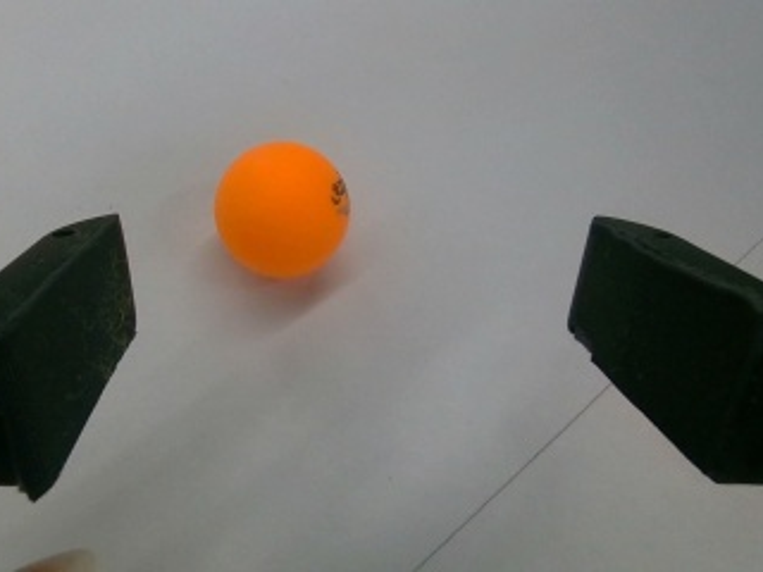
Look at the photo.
The orange ball @ <282, 203> width (meters)?
Answer:
0.036
How far away from the viewer does the orange ball @ <282, 203> sit (meters)?
Answer:
0.138
